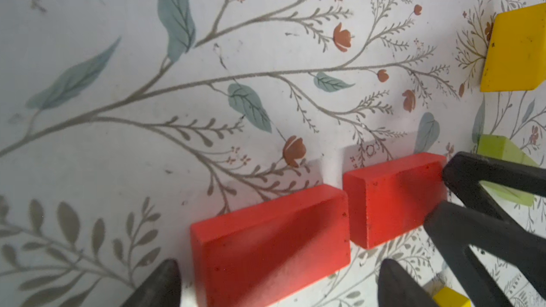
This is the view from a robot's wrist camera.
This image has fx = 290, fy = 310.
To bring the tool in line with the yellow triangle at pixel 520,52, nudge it right.
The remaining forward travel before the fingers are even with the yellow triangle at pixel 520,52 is 4.3 in.
